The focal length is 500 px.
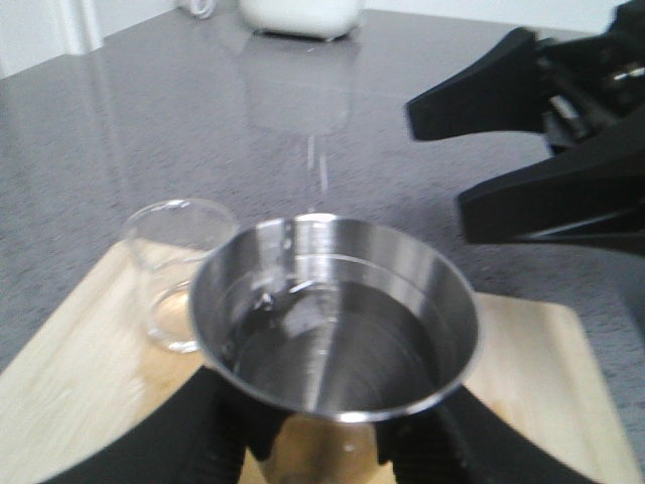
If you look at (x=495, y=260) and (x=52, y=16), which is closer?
(x=495, y=260)

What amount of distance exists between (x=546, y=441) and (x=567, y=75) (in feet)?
0.570

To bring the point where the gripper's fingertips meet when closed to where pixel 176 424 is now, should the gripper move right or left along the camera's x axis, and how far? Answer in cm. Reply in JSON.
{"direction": "left", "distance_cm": 2.1}

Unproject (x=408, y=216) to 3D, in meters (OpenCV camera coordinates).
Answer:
(0.070, -0.004, 0.407)

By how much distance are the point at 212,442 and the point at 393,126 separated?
0.514 m

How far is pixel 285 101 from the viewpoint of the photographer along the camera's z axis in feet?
1.996

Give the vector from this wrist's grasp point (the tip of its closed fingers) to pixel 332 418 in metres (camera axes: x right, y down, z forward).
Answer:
(0.002, -0.006, -0.047)

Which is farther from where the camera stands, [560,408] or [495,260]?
[495,260]

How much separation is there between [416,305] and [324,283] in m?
0.021

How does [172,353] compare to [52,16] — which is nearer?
[172,353]

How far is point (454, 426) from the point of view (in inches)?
3.08

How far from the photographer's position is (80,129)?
49.0 centimetres

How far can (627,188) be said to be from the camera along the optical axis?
0.573 feet

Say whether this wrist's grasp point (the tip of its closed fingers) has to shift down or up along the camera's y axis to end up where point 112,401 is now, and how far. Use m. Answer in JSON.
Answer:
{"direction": "down", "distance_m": 0.047}

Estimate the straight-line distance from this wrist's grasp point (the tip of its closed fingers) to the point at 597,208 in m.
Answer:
0.123

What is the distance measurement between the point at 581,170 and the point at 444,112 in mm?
104

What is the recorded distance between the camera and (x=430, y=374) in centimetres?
9.3

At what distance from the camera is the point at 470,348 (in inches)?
3.27

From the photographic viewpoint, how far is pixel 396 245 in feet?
0.345

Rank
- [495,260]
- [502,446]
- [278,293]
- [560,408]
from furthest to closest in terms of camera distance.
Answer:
[495,260] → [560,408] → [278,293] → [502,446]

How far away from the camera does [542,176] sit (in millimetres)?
171

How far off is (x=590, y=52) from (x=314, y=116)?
0.371 m

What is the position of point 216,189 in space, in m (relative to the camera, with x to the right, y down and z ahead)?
(-0.090, -0.028, 0.418)

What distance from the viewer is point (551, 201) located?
0.178 m

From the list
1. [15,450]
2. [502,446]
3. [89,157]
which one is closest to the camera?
[502,446]

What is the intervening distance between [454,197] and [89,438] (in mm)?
332

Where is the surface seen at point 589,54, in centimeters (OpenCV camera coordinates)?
(12.4, -7.7, 23.3)
